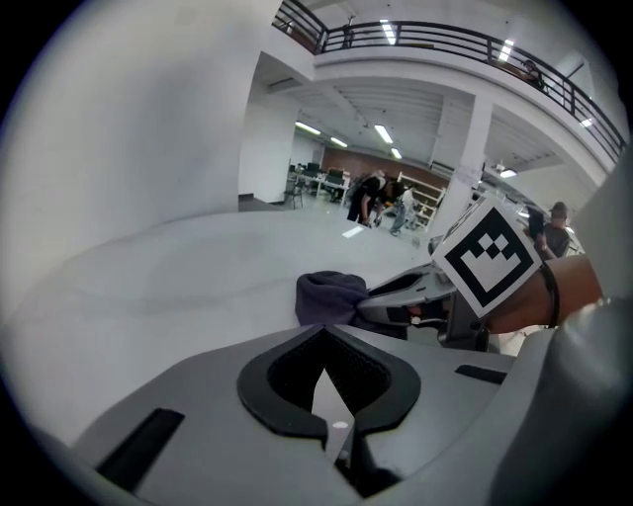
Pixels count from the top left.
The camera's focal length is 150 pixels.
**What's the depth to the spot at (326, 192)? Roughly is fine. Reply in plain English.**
461 cm, roughly.

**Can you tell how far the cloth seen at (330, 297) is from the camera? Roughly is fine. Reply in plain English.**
17 cm.

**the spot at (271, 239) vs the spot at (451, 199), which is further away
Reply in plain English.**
Probably the spot at (451, 199).

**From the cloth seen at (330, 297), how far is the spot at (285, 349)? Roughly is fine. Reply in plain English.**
That's roughly 11 cm.

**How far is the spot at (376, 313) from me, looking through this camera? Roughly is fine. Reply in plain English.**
The camera is 16 cm from the spot at (376, 313).

